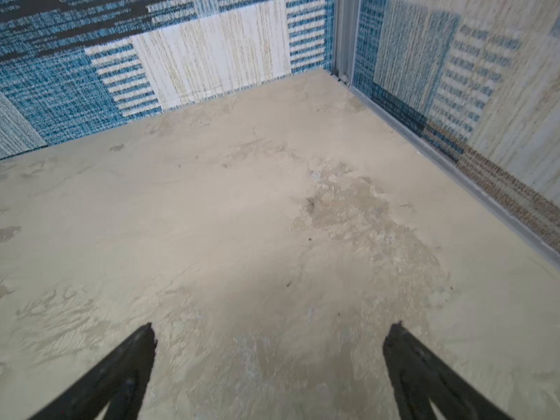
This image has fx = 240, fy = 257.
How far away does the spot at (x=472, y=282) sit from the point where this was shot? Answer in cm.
The camera is 18 centimeters from the spot at (x=472, y=282).
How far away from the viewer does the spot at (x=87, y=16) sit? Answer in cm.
Approximately 33 centimeters.
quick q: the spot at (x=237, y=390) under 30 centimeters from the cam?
Yes.
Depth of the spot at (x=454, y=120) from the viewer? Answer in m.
It's 0.29 meters away.
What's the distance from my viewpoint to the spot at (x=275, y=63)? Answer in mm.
Estimated at 436 millimeters.
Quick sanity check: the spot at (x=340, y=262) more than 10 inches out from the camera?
No.
